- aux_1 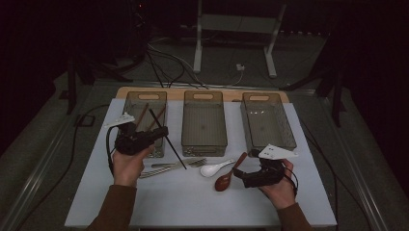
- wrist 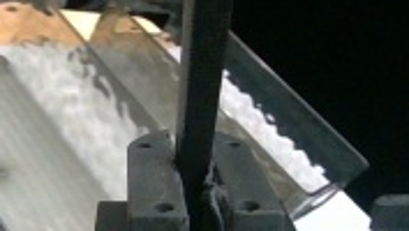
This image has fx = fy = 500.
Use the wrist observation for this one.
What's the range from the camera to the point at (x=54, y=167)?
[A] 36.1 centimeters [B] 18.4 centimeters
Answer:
[A] 36.1 centimeters
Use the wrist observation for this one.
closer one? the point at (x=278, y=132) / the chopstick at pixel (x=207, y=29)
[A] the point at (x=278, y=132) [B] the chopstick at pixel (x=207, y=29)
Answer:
[B] the chopstick at pixel (x=207, y=29)
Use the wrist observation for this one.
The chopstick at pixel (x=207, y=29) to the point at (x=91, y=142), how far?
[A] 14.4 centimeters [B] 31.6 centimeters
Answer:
[B] 31.6 centimeters
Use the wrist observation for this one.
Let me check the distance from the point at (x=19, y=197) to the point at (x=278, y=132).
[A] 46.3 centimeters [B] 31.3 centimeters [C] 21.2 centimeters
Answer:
[B] 31.3 centimeters
